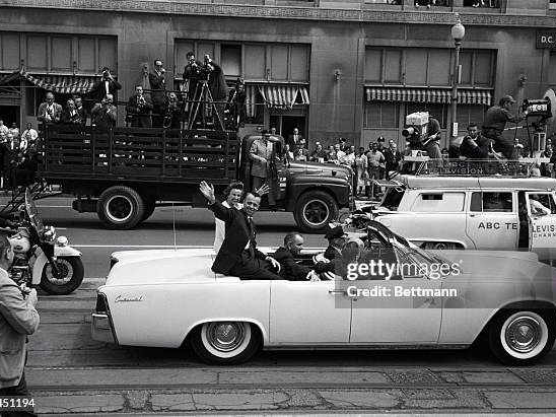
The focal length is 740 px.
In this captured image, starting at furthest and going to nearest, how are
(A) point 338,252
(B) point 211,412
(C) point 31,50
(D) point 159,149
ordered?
(C) point 31,50, (D) point 159,149, (A) point 338,252, (B) point 211,412

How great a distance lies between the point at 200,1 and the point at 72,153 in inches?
557

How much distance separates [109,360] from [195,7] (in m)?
22.8

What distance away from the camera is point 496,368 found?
679 cm

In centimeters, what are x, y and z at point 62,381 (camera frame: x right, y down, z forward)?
(-183, 147, 627)

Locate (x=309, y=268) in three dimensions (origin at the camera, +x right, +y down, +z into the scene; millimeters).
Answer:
(326, 611, 7546)

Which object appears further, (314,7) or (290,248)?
(314,7)

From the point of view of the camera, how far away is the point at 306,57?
2865cm

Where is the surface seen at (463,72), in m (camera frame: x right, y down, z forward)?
(7.32, -5.37, 29.21)

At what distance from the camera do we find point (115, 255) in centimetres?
821

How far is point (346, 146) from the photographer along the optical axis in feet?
84.6

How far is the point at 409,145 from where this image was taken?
14.3 m

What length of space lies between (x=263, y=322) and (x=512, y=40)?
2542 cm

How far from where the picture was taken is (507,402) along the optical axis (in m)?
5.96

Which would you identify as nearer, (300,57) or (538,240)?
(538,240)

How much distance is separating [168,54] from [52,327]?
69.6ft

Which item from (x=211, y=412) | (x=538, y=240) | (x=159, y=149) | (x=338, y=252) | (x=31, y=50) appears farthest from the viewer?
(x=31, y=50)

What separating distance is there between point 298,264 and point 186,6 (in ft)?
71.5

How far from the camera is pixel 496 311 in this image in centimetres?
673

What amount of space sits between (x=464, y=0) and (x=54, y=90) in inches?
636

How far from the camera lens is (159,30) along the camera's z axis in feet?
91.0

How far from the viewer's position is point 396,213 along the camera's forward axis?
11.2 meters

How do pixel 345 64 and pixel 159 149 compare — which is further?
pixel 345 64
